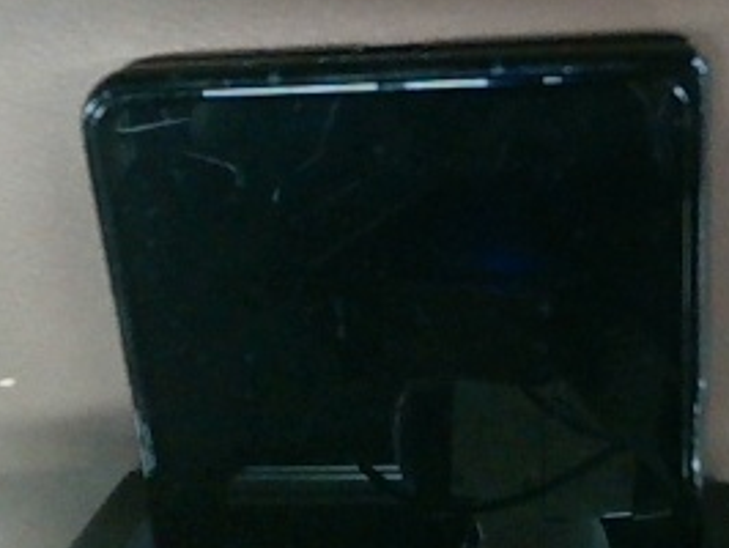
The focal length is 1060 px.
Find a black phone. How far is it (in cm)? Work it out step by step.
Location: (409, 269)
Opposite edges: (138, 412), (700, 412)
Size in pixels = 700 - 138 = 562 px
Actual size ≈ 7.0 cm
Distance = focal length × actual size / size in pixels = 1060 × 7.0 / 562 = 13.2 cm
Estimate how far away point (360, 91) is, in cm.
12.0
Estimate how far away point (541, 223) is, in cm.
12.5
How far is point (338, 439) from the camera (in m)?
0.13
